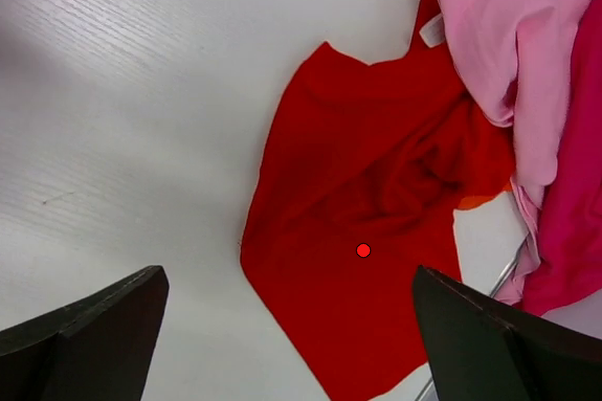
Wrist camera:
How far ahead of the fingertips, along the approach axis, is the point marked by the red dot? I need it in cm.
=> 12.1cm forward.
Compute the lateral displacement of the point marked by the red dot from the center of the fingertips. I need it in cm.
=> 6.3cm right or so.
